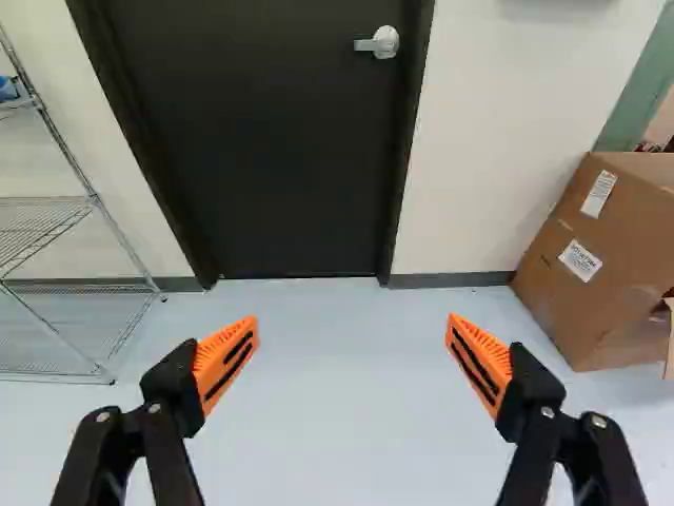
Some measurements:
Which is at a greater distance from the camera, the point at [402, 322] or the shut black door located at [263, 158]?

That would be the point at [402, 322].

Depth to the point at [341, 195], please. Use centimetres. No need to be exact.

Around 108 centimetres.

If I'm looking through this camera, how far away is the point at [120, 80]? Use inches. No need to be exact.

That's 30 inches.

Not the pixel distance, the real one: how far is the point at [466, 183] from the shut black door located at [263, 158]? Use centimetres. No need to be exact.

Best guess: 81 centimetres.

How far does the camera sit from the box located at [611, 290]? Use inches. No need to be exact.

31 inches or so.

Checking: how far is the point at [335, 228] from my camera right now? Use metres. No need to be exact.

It's roughly 1.19 metres from the lens.

